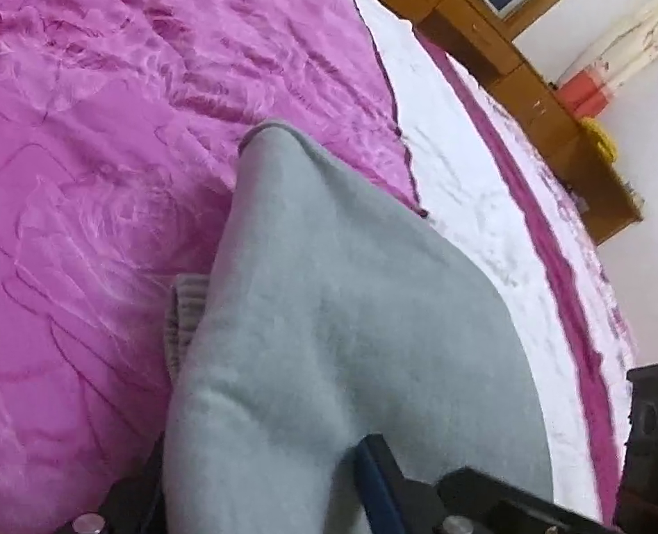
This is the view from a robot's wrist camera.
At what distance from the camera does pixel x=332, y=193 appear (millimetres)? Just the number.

160

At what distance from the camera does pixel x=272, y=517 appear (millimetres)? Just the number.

77

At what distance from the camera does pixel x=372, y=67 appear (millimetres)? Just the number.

560

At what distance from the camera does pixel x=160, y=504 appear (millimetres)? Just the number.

75

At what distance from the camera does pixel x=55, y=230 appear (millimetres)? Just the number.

131

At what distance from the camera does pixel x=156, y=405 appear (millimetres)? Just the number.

115

